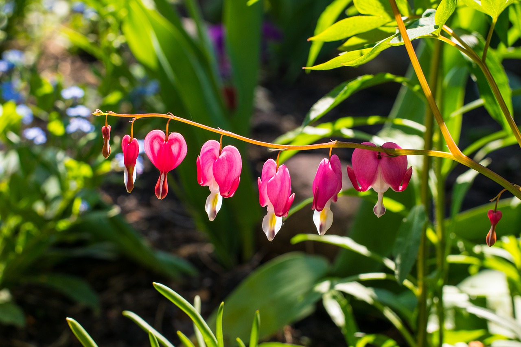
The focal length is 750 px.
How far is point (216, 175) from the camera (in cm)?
29.9
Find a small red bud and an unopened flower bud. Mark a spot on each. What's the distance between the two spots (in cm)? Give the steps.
Small red bud: pixel (106, 141), depth ≈ 30.1 cm
Unopened flower bud: pixel (493, 223), depth ≈ 30.1 cm
Offset across the image ≈ 16.0 cm
Depth offset = 30.1 - 30.1 = 0.0 cm
Total distance = √(offset across the image² + depth offset²) = √(16.0² + 0.0²) = 16.0 cm
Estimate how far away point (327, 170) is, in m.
0.294
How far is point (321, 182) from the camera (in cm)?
29.2
